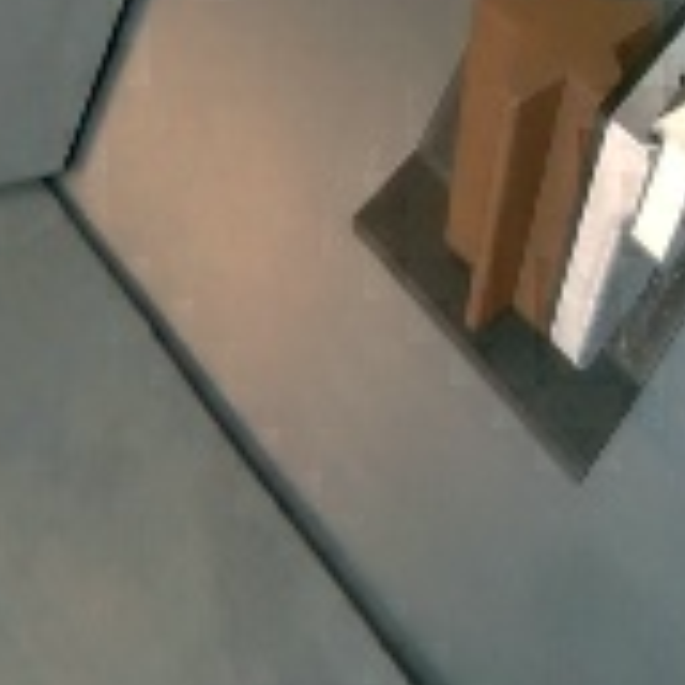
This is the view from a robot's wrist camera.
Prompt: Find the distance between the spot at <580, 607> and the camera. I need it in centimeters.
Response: About 35.7 cm

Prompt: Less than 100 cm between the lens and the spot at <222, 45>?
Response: Yes

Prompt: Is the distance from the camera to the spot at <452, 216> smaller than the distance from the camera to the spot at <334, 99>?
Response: Yes

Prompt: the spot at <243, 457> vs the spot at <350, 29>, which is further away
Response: The spot at <243, 457>

